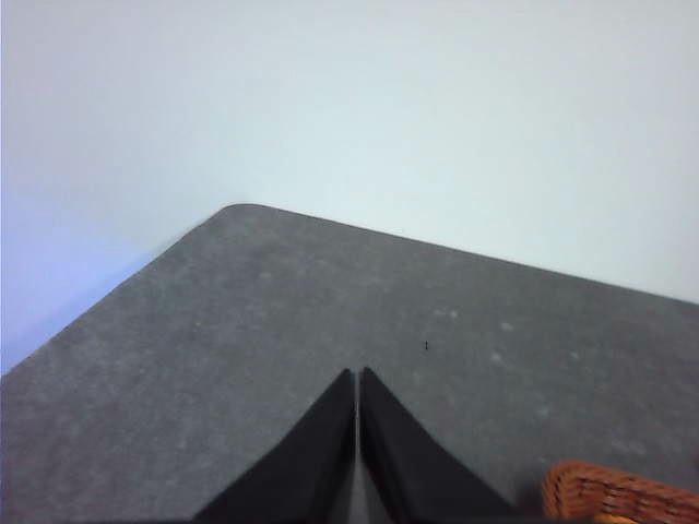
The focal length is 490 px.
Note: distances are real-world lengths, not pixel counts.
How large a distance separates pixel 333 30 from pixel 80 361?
52.9 centimetres

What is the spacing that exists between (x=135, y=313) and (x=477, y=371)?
0.365 m

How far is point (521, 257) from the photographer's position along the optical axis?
2.645ft

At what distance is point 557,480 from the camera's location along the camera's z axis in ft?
1.089

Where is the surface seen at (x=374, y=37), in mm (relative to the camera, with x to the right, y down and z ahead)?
(15, -312, 695)

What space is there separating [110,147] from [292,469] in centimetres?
87.6

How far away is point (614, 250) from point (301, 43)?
1.855ft

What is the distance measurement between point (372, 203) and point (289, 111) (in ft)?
0.629

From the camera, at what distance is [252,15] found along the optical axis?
27.76 inches

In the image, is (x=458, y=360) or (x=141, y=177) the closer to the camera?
(x=458, y=360)

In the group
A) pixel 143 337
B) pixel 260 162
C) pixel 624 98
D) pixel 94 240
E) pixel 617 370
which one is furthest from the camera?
pixel 94 240

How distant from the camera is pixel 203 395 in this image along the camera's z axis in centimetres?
43.5

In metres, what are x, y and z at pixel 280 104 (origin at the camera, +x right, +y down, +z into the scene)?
(-0.127, -0.239, 0.757)

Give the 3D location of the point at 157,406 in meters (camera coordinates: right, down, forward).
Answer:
(-0.171, 0.121, 0.416)

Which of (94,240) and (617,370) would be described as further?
(94,240)

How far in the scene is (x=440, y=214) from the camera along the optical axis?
0.798 meters

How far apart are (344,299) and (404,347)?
109 millimetres

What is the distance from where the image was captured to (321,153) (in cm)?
78.3

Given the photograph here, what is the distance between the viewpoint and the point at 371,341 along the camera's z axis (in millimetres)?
550

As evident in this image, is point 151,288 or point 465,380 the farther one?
point 151,288

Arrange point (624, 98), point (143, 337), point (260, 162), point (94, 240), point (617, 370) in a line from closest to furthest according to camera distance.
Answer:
point (143, 337) → point (617, 370) → point (624, 98) → point (260, 162) → point (94, 240)

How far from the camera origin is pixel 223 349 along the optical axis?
19.39 inches

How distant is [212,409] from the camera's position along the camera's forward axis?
422mm
